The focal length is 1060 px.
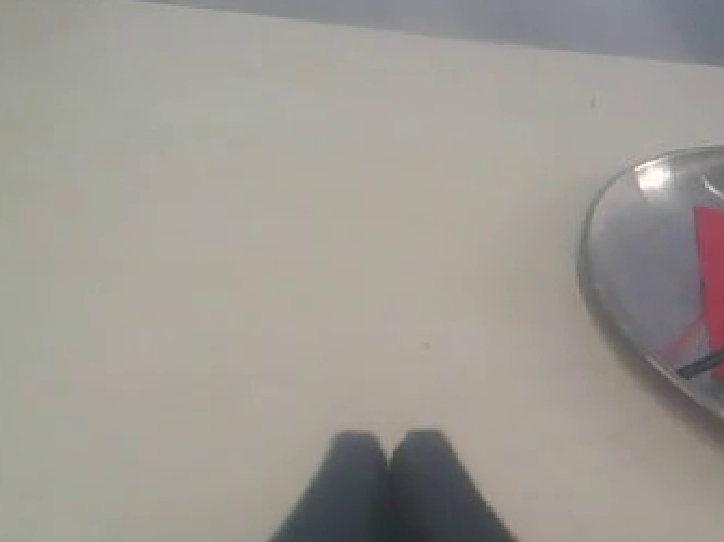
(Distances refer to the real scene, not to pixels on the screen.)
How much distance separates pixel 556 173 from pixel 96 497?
1.004 ft

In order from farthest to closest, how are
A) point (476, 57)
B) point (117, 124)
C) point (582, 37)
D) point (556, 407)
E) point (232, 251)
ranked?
1. point (582, 37)
2. point (476, 57)
3. point (117, 124)
4. point (232, 251)
5. point (556, 407)

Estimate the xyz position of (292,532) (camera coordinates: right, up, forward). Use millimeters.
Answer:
(-6, -22, 92)

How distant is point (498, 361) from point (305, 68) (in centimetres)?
26.9

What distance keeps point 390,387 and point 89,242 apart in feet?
0.477

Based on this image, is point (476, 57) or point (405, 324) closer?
point (405, 324)

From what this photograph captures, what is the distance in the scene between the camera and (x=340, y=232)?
0.480m

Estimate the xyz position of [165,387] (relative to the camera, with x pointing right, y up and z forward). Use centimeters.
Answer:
(-7.0, -4.2, 38.4)

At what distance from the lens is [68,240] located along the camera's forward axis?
44.9 cm

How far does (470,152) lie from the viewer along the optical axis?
559 mm

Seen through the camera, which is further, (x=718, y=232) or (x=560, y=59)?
(x=560, y=59)

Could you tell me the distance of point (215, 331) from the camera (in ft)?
1.354

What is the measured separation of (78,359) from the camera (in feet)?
1.278

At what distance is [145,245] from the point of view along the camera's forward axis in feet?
1.487

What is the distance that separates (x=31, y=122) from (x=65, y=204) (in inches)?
3.02

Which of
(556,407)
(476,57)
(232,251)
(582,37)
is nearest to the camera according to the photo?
(556,407)

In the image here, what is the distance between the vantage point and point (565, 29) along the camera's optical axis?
1.003 metres

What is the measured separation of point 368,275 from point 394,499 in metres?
0.359

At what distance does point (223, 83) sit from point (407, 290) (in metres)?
0.204

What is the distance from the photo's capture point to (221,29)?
0.651m

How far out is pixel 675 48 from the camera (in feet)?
3.358

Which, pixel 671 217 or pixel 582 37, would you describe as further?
pixel 582 37

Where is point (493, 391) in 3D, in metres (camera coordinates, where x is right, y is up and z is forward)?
(0.050, -0.046, 0.403)
